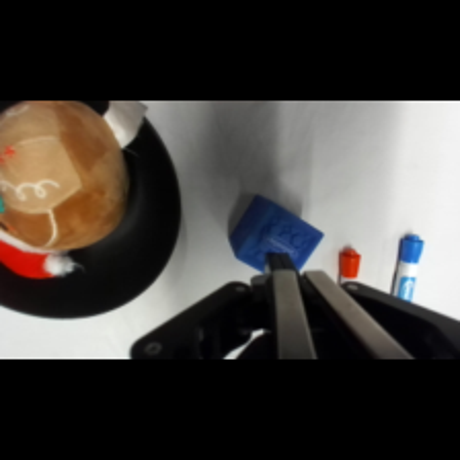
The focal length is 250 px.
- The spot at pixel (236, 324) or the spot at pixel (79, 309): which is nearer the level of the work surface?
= spot at pixel (79, 309)
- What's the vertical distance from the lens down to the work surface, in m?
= 0.247
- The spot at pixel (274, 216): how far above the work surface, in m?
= 0.049
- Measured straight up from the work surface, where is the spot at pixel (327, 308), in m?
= 0.169
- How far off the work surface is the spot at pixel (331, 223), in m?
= 0.000
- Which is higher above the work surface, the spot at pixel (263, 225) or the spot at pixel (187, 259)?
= spot at pixel (263, 225)
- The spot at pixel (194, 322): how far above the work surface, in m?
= 0.166
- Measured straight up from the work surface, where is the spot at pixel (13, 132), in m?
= 0.081
